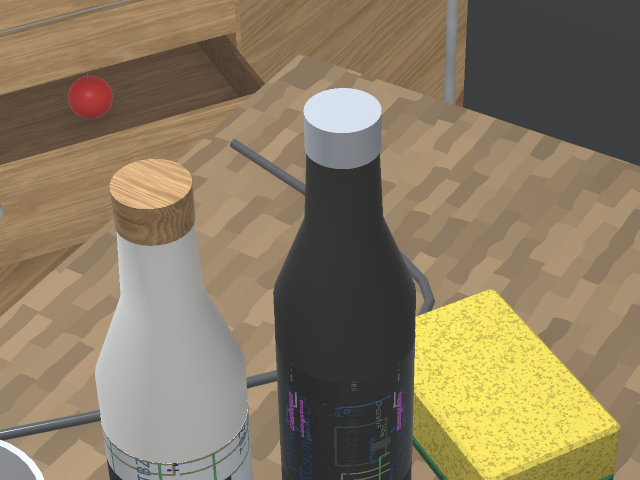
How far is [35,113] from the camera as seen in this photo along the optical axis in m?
2.276

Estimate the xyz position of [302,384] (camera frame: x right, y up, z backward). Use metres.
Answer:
(-0.007, -0.061, -0.693)

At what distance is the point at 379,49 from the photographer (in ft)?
9.009

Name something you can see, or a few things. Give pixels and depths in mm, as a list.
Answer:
- sponge [502, 400]: 779 mm

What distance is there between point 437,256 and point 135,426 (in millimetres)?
320

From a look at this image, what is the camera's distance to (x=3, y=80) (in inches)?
84.23

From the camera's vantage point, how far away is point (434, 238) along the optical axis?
0.934 metres

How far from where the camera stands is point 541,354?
80.3 centimetres

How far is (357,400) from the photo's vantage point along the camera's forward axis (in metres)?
0.690

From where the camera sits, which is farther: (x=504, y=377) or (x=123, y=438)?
(x=504, y=377)

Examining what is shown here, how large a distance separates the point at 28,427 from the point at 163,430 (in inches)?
7.85

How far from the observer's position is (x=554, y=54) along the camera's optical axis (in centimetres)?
130.7

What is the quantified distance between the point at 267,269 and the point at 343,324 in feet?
0.832

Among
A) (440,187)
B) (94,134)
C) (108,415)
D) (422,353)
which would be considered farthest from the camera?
(94,134)

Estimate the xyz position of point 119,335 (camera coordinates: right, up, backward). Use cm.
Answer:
(-7.7, -3.7, -63.2)

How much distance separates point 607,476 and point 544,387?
52 millimetres

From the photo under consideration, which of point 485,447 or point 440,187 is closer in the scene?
point 485,447

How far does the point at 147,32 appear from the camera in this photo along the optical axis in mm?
2195
